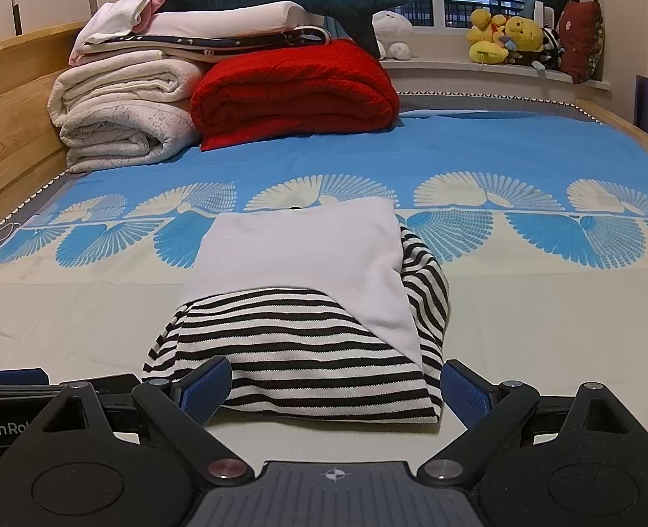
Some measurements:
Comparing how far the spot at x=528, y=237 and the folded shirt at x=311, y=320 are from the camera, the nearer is the folded shirt at x=311, y=320.
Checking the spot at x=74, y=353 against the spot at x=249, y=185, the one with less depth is the spot at x=74, y=353.
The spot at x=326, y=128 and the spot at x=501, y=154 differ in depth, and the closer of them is the spot at x=501, y=154.
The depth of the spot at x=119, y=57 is 35 inches.
